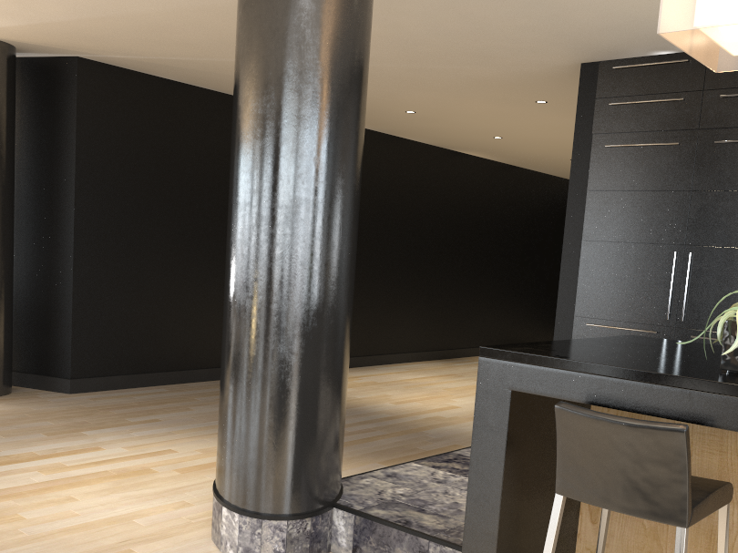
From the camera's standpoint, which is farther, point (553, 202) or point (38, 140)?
point (553, 202)

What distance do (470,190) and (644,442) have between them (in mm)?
9081

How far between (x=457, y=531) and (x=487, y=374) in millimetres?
1051

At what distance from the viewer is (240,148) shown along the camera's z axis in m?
3.39

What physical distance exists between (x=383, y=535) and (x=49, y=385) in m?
4.39

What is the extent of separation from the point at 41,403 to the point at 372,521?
152 inches

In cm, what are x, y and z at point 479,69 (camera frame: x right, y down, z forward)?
(82, -152, 613)

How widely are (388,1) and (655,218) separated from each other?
86.5 inches

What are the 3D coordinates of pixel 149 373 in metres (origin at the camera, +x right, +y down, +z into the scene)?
(-1.99, 0.89, 7.24)

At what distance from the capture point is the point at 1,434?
5176mm

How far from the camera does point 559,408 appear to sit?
2.20 m

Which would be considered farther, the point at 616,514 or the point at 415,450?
the point at 415,450

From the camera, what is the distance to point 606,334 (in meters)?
5.50

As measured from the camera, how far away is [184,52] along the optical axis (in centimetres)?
623

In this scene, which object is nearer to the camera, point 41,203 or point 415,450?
point 415,450

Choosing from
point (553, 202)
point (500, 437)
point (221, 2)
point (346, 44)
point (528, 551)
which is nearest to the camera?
point (500, 437)

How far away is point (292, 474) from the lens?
10.8ft

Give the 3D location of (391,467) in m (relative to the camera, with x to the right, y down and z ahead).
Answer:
(0.12, 1.01, 4.17)

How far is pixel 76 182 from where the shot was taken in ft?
21.8

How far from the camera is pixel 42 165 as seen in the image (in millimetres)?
6727

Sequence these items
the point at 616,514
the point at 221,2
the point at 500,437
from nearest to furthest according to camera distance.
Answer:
the point at 500,437 → the point at 616,514 → the point at 221,2

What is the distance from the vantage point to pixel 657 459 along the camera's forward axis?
6.72 ft

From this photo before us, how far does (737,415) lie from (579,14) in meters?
3.22
